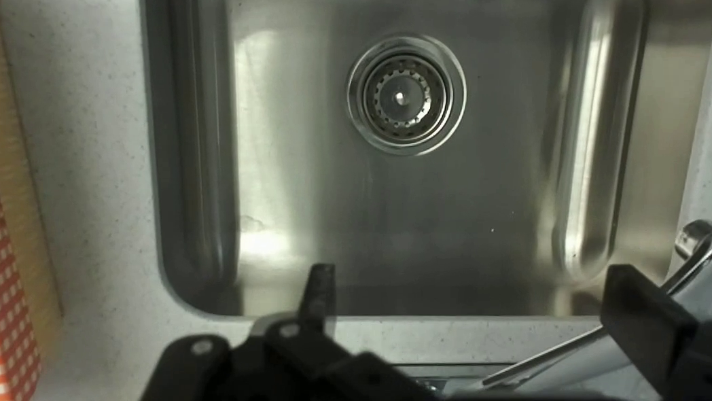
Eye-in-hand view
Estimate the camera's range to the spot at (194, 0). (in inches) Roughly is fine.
roughly 17 in
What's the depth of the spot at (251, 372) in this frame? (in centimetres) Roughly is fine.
roughly 11 cm
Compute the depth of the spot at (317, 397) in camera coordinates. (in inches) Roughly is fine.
roughly 4 in
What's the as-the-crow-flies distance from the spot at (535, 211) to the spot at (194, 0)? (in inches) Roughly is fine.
roughly 15 in
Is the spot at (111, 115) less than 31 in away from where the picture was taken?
yes
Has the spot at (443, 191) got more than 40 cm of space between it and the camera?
yes
